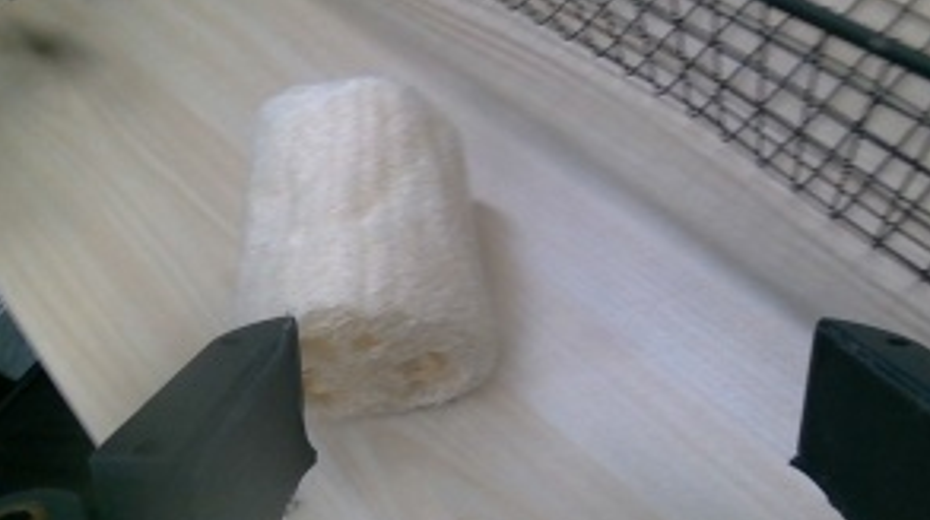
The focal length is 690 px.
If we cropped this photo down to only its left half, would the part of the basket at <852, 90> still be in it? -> no
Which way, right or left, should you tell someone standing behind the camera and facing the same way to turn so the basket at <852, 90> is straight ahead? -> right
